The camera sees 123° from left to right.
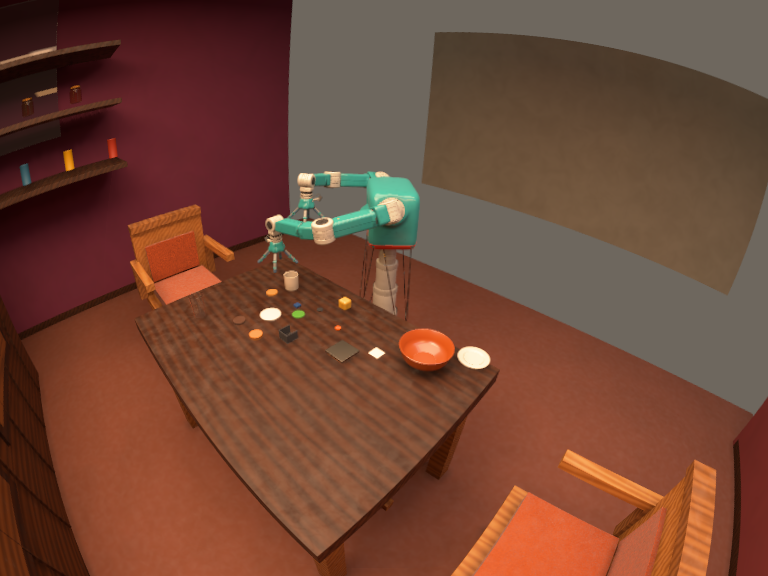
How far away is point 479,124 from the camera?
6.017m

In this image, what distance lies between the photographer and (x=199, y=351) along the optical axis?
4.446ft

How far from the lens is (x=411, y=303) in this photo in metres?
3.245

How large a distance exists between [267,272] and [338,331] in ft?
2.266

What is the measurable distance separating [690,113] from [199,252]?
656.6 centimetres

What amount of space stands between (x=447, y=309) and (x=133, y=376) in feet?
8.799

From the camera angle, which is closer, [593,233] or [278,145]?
[278,145]

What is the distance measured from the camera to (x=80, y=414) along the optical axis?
5.628 ft

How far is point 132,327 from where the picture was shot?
2589 mm

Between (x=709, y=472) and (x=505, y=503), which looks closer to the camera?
(x=709, y=472)

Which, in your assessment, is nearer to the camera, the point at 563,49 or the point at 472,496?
the point at 472,496

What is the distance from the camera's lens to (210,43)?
267.3 cm

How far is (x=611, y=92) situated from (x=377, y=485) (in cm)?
612.7

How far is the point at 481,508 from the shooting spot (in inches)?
61.54

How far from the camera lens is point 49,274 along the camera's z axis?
7.514 ft

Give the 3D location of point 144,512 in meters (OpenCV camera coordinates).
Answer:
(-1.248, 1.170, 1.304)

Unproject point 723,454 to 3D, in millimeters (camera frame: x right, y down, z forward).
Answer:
(2580, 1265, 1613)

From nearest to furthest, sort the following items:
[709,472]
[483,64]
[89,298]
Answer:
[709,472]
[89,298]
[483,64]

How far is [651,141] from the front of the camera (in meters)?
4.130

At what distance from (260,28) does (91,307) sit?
3410 millimetres

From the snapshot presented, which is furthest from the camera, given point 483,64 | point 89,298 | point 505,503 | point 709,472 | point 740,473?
point 483,64

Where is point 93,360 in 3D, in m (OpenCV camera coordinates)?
(-2.341, 0.584, 2.169)

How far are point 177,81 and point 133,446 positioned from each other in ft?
10.280
